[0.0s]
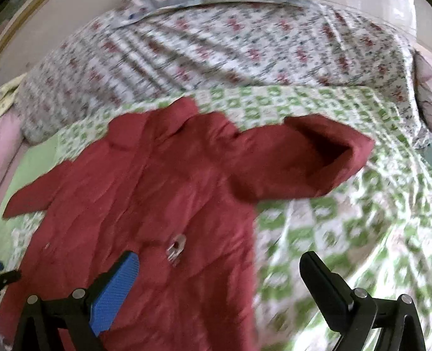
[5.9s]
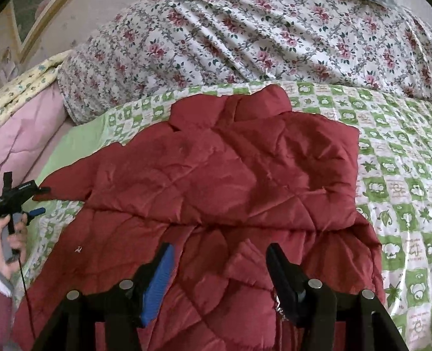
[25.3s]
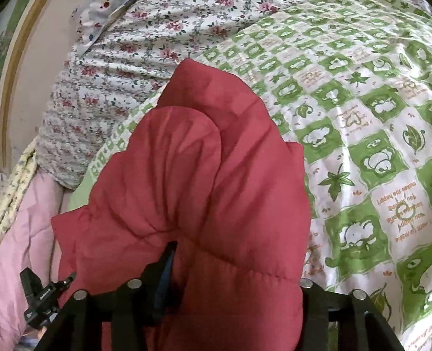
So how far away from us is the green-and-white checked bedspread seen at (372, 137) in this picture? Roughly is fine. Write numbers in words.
four inches
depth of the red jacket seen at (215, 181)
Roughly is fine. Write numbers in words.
four inches
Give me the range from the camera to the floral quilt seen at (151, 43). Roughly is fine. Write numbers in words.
sixteen inches
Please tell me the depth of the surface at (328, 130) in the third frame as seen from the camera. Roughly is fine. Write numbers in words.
six inches
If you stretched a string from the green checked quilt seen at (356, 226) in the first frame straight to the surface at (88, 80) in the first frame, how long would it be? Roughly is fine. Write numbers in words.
twenty-nine inches
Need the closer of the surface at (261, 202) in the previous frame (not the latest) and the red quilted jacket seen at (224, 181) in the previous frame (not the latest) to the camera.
the surface at (261, 202) in the previous frame (not the latest)
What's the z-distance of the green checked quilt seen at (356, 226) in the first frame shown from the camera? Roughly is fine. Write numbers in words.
eight inches
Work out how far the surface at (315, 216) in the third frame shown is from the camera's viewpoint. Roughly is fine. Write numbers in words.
five inches
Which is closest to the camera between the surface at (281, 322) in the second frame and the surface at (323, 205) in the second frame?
the surface at (281, 322) in the second frame
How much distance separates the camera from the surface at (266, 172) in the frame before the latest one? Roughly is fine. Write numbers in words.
nine inches
